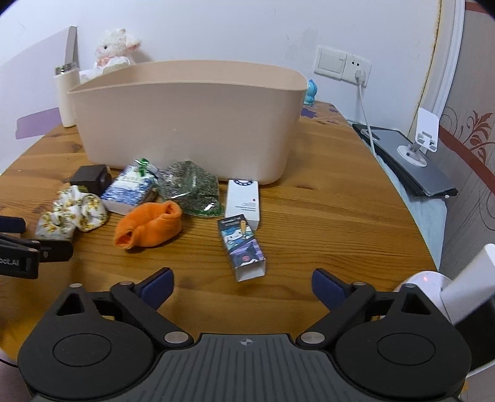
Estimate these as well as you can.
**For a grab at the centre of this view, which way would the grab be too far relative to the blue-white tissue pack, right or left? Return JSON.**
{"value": "right"}

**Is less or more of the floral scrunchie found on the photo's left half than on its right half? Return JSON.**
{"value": "more"}

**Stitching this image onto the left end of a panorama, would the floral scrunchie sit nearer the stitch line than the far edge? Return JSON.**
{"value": "no"}

